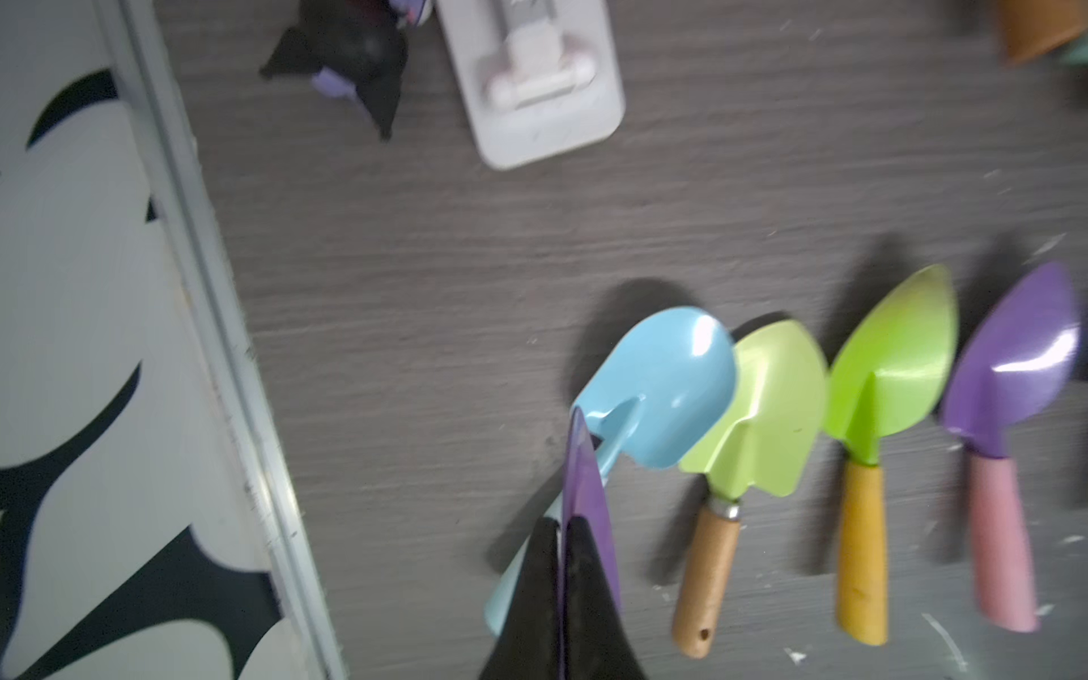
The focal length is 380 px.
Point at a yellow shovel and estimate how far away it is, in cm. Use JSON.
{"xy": [753, 449], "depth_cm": 22.5}
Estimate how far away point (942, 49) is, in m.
0.180
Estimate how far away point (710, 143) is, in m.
0.183
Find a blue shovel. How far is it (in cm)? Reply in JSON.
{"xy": [655, 395], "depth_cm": 20.6}
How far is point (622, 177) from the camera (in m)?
0.184
